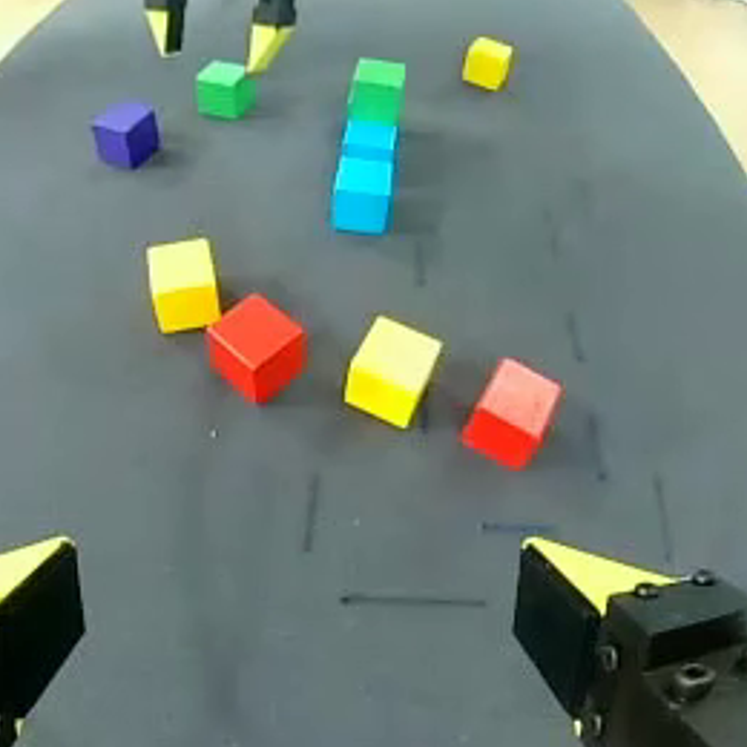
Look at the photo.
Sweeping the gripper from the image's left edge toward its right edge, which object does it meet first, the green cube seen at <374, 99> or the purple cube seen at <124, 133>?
the purple cube
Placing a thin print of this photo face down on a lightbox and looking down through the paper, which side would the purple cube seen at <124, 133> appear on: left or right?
right
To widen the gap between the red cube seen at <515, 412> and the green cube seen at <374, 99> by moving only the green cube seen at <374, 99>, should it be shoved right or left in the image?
left
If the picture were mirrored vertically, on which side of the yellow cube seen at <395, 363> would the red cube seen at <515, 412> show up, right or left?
right
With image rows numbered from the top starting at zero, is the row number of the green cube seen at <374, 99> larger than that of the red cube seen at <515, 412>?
no
